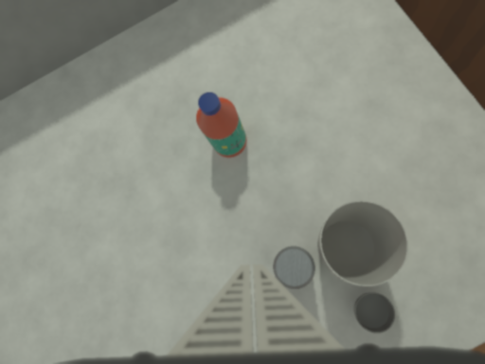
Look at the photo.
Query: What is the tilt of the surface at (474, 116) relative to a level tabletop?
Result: 0 deg
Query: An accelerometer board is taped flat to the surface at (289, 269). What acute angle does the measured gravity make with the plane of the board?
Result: 90 deg
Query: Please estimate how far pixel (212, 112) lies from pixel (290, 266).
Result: 23.0cm
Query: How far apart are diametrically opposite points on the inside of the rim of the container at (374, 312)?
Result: 5.3cm
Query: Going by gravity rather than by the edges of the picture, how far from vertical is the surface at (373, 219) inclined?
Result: 3 deg
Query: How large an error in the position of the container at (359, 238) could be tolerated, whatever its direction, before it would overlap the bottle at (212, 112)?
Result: 19.0cm
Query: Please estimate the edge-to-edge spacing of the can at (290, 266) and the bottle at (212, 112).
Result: 18.9cm
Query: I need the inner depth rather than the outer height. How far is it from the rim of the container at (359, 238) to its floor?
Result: 14.5cm
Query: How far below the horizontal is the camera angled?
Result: 74 deg
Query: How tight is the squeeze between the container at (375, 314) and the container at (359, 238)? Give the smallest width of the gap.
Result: 2.6cm
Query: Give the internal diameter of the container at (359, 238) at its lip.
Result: 9.8cm
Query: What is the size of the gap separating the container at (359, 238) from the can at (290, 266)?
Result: 1.1cm
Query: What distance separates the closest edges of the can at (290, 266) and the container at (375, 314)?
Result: 7.7cm
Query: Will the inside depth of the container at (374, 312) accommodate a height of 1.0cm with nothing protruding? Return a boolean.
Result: true
